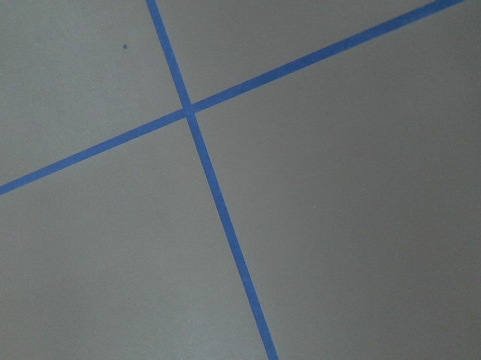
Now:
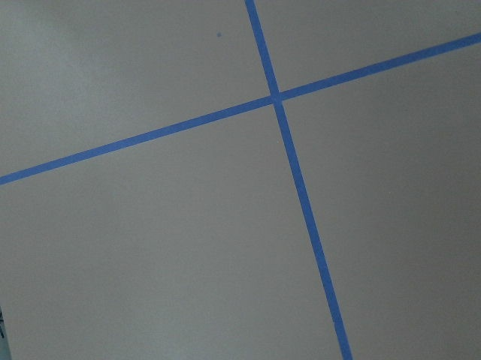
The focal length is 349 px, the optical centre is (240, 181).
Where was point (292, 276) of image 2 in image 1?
[221, 301]
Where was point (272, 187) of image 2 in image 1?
[193, 208]
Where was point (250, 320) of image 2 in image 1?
[183, 349]
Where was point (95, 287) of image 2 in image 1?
[35, 318]
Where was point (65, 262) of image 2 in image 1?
[5, 294]
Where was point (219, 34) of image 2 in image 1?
[125, 47]
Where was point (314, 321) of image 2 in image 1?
[247, 348]
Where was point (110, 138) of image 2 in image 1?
[32, 167]
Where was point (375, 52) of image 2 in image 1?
[289, 49]
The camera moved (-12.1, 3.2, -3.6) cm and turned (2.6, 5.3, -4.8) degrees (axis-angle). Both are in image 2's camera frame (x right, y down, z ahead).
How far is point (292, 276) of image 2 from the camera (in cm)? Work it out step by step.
In image 1: (221, 301)
Lens distortion: small
Corrected for the turn = (221, 301) rotated by (-2.6, -5.3, 4.8) degrees = (177, 317)
Disparity in x = 177 − 292 = -115 px
Pixels from centre = 177 − 240 = -63 px
Depth = (focal length × move right − pixels from centre × move ahead) / disparity = (349 × (-12.1) − (-63) × (-3.6)) / (-115) = (-4222.9 − 226.8) / (-115) = -4449.7 / (-115) = 38.7 cm
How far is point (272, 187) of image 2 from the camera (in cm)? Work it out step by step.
In image 1: (193, 208)
Lens distortion: small
Corrected for the turn = (193, 208) rotated by (-2.6, -5.3, 4.8) degrees = (157, 219)
Disparity in x = 157 − 272 = -115 px
Pixels from centre = 157 − 240 = -83 px
Depth = (focal length × move right − pixels from centre × move ahead) / disparity = (349 × (-12.1) − (-83) × (-3.6)) / (-115) = (-4222.9 − 298.8) / (-115) = -4521.7 / (-115) = 39.3 cm
